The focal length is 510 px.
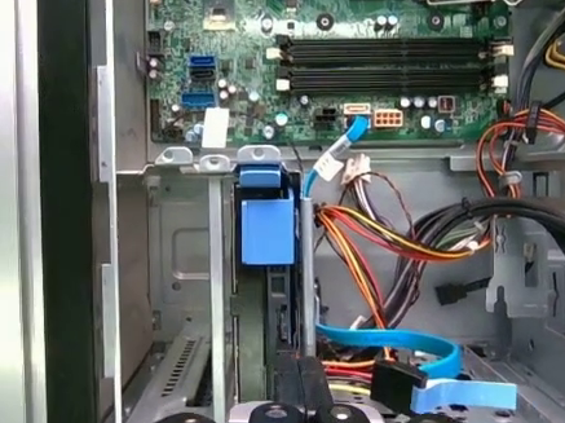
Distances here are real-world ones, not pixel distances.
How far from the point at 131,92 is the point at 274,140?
99 mm

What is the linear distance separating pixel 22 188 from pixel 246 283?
0.232 meters

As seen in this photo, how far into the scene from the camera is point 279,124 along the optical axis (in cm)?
33.8

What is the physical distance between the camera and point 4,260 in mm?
365

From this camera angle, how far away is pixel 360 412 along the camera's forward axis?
4.57 inches

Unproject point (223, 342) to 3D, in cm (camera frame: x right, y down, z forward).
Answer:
(-2.5, 5.4, 21.4)

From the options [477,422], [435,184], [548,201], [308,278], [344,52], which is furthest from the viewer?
[435,184]

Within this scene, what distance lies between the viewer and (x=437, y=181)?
1.182ft

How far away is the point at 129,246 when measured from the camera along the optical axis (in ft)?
1.009

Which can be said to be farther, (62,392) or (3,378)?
(3,378)

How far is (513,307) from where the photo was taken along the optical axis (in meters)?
0.313

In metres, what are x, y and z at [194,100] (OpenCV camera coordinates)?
(-0.059, -0.075, 0.338)

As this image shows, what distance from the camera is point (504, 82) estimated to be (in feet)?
1.065

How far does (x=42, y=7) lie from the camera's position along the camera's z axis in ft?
0.601

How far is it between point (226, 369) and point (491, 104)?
0.253 meters

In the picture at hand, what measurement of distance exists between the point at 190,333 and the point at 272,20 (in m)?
0.223

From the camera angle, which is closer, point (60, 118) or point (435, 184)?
point (60, 118)

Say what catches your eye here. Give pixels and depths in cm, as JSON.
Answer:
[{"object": "disk", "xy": [266, 229], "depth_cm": 20.8}]
